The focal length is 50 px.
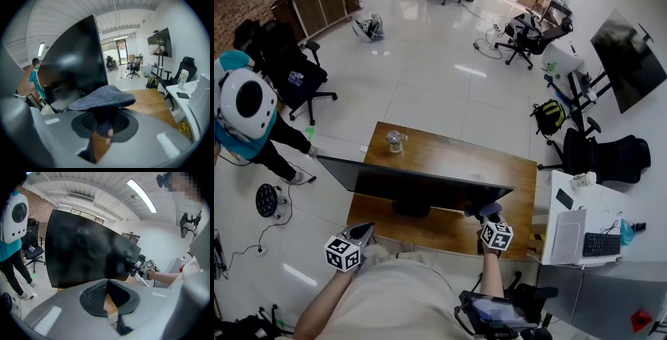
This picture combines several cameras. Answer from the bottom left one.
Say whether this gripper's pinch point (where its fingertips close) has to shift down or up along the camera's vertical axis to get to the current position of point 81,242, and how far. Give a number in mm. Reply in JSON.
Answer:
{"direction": "up", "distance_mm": 102}

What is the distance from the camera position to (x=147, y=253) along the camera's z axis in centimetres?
162.8

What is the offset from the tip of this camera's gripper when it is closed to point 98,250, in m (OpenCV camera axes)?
(-0.041, -0.074, 0.109)

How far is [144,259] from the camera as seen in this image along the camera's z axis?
63.80 inches

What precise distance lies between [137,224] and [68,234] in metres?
3.222

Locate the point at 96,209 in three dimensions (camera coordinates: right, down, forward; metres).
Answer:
(-0.755, -3.774, 3.230)

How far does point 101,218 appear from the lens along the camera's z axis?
4.429 m

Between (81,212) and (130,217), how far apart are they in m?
4.349

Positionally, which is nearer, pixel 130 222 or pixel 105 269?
pixel 105 269

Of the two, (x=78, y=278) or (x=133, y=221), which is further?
(x=133, y=221)

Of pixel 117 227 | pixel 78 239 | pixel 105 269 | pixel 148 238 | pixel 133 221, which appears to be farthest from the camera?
pixel 117 227

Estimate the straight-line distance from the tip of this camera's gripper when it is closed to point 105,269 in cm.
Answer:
17.1

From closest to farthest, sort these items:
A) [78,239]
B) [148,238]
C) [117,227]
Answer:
[78,239], [148,238], [117,227]

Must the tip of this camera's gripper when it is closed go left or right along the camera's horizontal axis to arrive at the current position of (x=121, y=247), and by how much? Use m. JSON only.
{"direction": "right", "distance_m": 0.080}

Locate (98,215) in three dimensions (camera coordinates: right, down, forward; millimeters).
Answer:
(-573, -3180, 3353)

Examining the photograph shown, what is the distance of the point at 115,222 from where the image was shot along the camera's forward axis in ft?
13.620

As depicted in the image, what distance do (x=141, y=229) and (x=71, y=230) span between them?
2913mm

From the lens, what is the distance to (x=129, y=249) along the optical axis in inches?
12.20

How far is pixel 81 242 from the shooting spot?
0.580ft

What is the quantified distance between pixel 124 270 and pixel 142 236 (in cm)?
243.0

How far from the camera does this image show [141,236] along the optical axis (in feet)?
6.414

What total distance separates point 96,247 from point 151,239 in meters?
2.418

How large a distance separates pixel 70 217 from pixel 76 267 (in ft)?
0.664

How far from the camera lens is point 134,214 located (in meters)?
1.717

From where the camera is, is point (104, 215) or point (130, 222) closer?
point (130, 222)

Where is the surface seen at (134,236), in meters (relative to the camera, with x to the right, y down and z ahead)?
(1.239, -0.781, 1.851)

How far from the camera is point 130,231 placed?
102.29 inches
